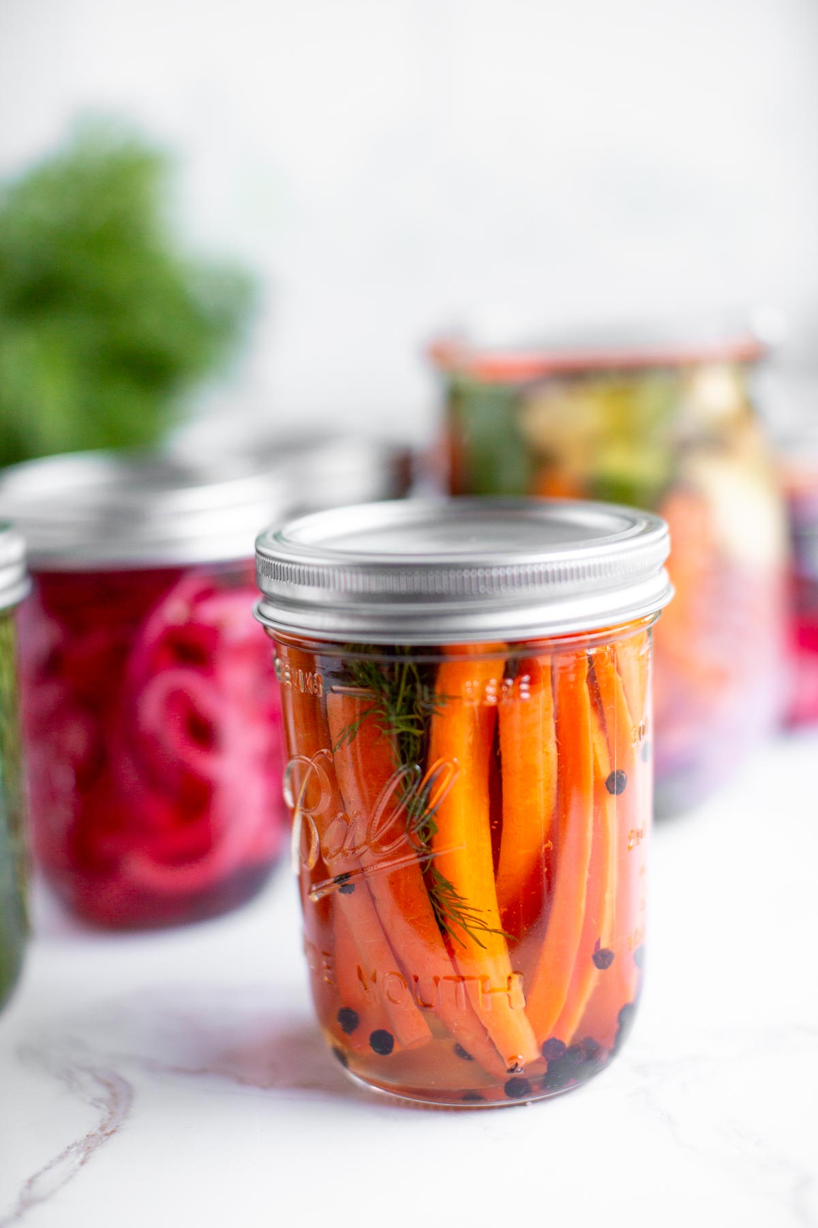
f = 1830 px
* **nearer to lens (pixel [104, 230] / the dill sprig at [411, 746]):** the dill sprig at [411, 746]
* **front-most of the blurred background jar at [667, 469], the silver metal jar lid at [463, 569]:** the silver metal jar lid
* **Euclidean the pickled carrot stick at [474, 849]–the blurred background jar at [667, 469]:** 177 mm
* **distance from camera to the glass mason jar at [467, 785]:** 394 mm
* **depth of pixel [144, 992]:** 487 mm
